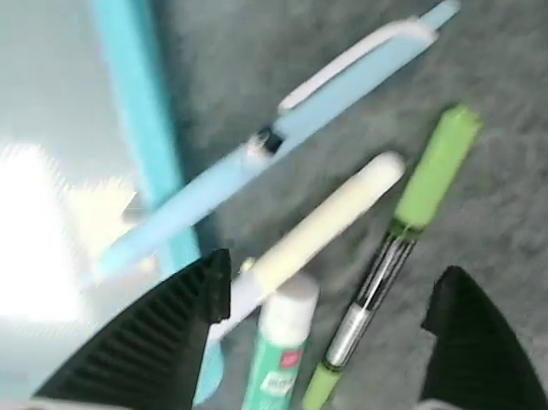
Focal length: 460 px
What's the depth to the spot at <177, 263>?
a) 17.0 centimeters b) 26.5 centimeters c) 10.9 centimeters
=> a)
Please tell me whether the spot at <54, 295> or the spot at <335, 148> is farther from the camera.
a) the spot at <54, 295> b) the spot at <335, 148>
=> a)
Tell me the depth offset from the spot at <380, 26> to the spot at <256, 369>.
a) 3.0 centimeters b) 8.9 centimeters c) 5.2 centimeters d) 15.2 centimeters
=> c)
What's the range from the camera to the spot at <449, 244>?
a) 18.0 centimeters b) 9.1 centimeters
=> a)
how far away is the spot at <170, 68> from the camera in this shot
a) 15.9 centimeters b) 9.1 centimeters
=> a)
